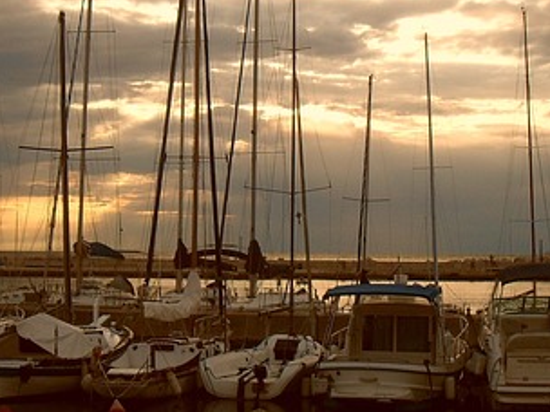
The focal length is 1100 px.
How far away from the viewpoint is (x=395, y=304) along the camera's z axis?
2762cm

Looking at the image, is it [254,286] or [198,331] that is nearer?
[198,331]

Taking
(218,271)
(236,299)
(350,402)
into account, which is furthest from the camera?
(236,299)

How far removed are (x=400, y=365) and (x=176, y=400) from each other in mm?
6222

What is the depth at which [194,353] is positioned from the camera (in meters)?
29.0

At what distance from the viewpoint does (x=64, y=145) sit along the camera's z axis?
34434mm

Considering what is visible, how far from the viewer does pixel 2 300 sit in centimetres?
3656

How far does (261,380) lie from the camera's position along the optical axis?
26738mm

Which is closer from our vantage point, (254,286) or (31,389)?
(31,389)

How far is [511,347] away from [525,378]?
0.81m

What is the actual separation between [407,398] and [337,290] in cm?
392

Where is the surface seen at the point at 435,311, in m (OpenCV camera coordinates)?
(3.92, 2.59, 26.99)

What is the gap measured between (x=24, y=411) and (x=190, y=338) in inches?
226

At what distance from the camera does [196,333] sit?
35206mm

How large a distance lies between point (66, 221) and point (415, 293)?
39.0 ft

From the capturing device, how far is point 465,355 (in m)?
28.1

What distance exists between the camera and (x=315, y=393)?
27260 mm

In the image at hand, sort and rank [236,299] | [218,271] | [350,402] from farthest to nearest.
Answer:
1. [236,299]
2. [218,271]
3. [350,402]

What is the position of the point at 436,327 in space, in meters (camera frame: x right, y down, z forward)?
(3.98, 3.00, 27.07)

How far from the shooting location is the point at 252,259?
46.4 metres

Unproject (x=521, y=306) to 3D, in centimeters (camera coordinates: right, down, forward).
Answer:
(692, 281, 3082)

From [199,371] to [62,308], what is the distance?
11.5 m

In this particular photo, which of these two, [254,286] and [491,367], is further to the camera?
[254,286]
